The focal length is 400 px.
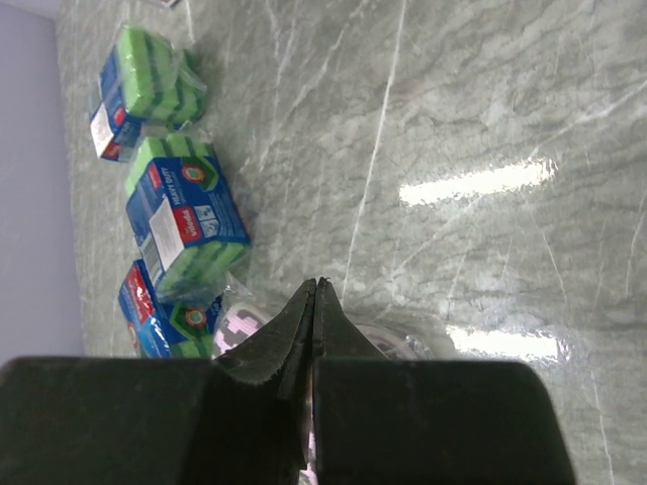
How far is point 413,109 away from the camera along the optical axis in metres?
0.23

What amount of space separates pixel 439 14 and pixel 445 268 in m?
0.14

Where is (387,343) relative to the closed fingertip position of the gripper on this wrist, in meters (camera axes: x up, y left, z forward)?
(-0.040, -0.038, 0.079)

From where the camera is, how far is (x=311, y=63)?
0.28 m

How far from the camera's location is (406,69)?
0.757ft

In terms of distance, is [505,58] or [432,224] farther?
[432,224]

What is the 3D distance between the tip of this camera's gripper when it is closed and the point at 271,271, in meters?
0.18

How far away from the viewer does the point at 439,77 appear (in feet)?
0.71

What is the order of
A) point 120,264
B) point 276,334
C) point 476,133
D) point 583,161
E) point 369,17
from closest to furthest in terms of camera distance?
point 276,334
point 583,161
point 476,133
point 369,17
point 120,264

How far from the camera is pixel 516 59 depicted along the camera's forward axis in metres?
0.19

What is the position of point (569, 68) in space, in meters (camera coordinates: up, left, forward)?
(0.077, -0.106, 0.175)

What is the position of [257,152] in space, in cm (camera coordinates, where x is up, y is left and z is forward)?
(7.4, 6.2, 33.0)

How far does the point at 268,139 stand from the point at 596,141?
0.744 ft

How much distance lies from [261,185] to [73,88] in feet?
1.80

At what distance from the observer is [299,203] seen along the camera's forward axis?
0.30 metres

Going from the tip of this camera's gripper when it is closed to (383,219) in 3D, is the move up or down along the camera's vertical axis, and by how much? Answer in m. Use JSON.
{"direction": "up", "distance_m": 0.031}

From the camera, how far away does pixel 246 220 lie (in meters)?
0.35

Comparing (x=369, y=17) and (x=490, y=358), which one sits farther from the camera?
(x=369, y=17)

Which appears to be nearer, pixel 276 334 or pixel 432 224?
pixel 276 334

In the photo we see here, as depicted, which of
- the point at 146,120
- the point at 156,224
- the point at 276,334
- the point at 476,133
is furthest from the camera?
the point at 146,120

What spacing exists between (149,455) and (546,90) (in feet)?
0.68

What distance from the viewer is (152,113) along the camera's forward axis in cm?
36.2

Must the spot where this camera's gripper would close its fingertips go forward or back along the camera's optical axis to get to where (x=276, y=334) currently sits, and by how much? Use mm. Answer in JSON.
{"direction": "back", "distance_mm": 58}

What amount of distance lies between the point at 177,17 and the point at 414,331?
1.301 ft

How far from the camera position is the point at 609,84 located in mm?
166

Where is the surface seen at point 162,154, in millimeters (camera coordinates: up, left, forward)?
(73, 143, 334)

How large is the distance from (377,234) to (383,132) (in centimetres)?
6.3
